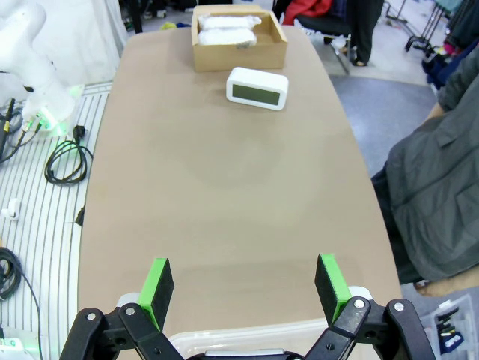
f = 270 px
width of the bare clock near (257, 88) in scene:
0.08 metres
